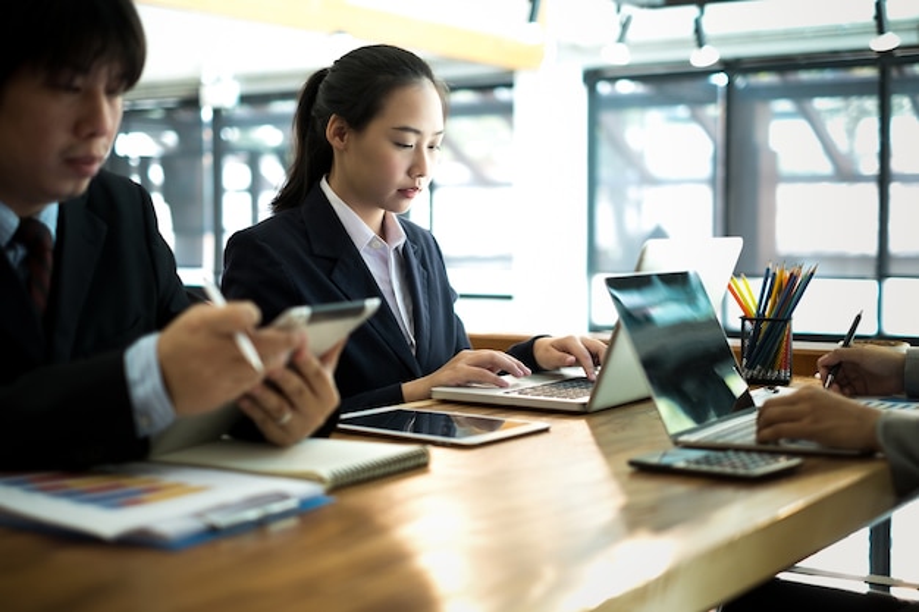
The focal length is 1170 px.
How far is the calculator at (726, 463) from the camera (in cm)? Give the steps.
Opposite edges: (641, 456), (793, 470)
Actual span: about 19.1 cm
Span in the image = sqrt((793 - 641)^2 + (470 - 456)^2) = 153 px
Distance from the camera = focal length * actual span / span in the image = 1170 * 19.1 / 153 = 146.1 cm
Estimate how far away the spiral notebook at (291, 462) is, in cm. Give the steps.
Opposite edges: (154, 460), (429, 460)
Actual span: about 32.4 cm
Span in the image = 429 - 154 = 275 px
Distance from the camera = focal length * actual span / span in the image = 1170 * 32.4 / 275 = 137.8 cm
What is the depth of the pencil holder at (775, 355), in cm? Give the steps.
Opposite edges: (766, 318), (766, 385)
Actual span: about 13.8 cm
Span in the image = 385 - 318 = 67 px
Distance from the camera = focal length * actual span / span in the image = 1170 * 13.8 / 67 = 241.0 cm
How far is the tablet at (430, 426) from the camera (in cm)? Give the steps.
Opposite edges: (343, 416), (536, 433)
Actual span: about 28.8 cm
Span in the image = sqrt((536 - 343)^2 + (433 - 416)^2) = 194 px
Distance from the camera = focal length * actual span / span in the image = 1170 * 28.8 / 194 = 173.7 cm
